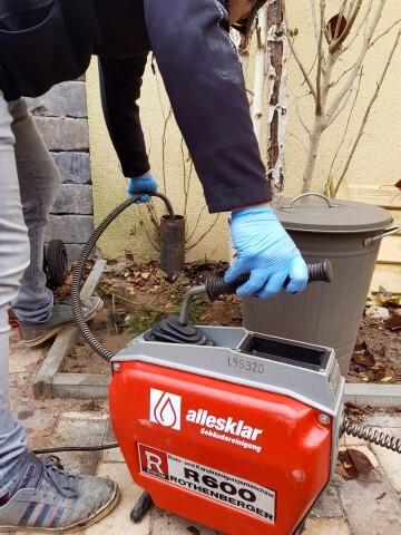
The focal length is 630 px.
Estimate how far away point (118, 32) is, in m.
1.532
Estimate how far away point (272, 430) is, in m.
1.315
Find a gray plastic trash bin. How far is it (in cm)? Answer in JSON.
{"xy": [348, 265], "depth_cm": 188.0}
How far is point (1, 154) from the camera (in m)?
1.440
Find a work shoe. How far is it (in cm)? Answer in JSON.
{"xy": [56, 321], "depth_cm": 225.2}
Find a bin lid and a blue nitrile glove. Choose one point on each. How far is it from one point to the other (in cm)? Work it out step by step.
Bin lid: at (330, 214), depth ≈ 188.7 cm
Blue nitrile glove: at (264, 254), depth ≈ 137.1 cm
Gap across the image ≈ 28.0 cm
Depth gap = 188.7 − 137.1 = 51.6 cm
Distance = √(gap across the image² + depth gap²) = √(28.0² + 51.6²) = 58.7 cm
